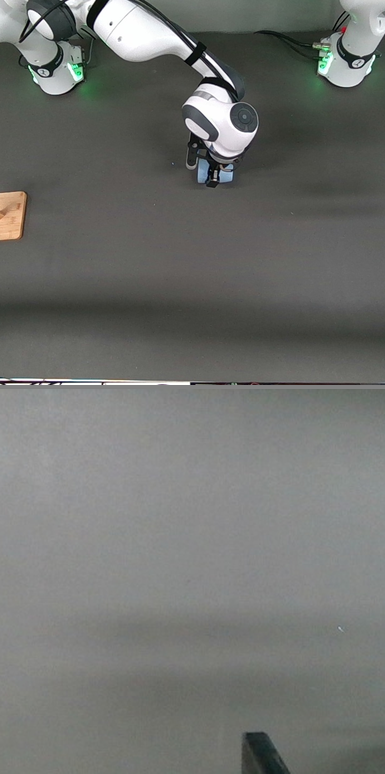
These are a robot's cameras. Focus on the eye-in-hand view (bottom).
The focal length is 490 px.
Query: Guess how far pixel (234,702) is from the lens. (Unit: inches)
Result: 23 in
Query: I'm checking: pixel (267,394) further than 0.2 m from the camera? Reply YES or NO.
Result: YES
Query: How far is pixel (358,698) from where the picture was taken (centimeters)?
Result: 62 cm
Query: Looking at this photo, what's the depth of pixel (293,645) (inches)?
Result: 23 in
